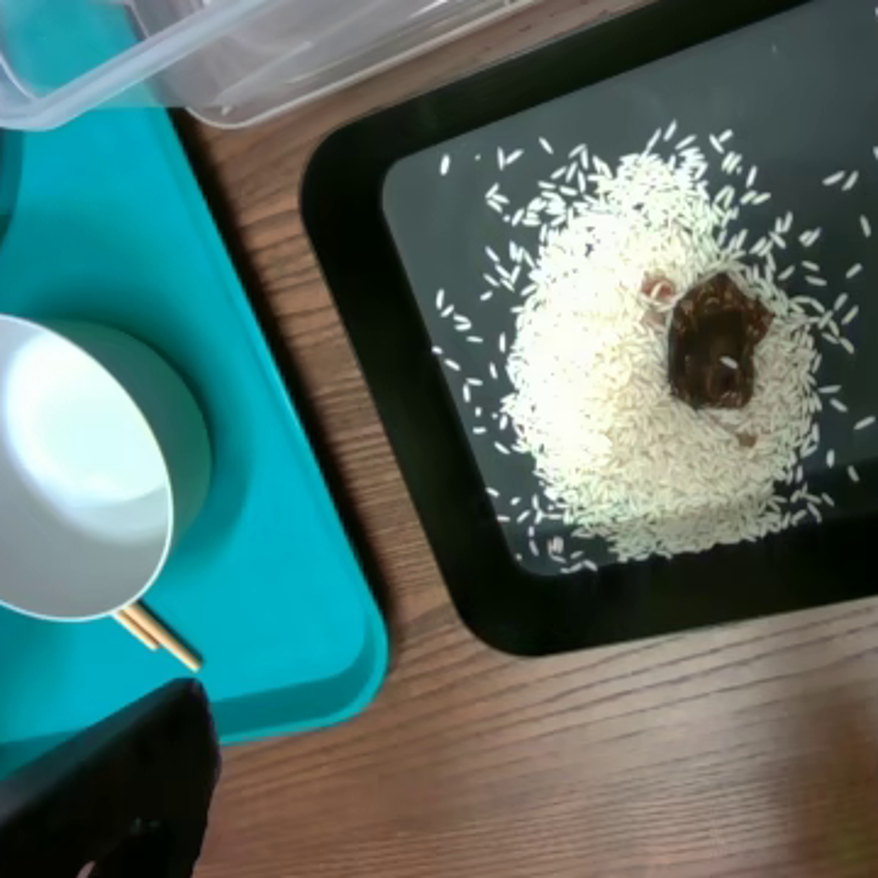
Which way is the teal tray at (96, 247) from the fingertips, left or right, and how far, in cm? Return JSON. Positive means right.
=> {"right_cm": -17.6}
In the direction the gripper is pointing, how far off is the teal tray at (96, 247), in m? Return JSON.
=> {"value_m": 0.234}
